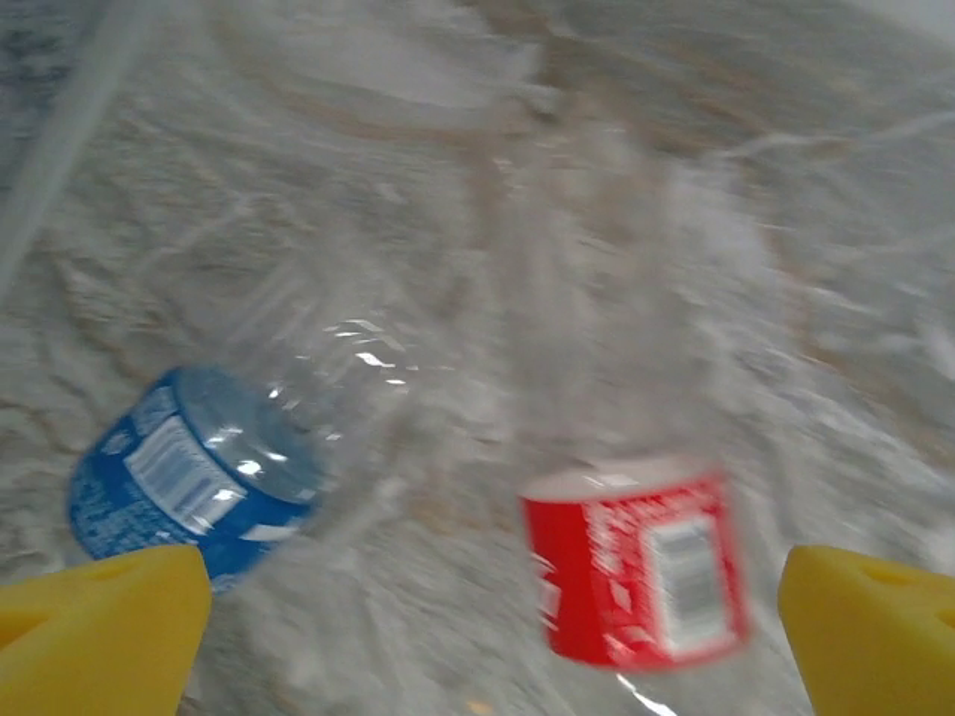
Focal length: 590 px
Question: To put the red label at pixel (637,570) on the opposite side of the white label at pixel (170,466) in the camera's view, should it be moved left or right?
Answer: left

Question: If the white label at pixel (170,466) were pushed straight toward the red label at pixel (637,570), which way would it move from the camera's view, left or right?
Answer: right

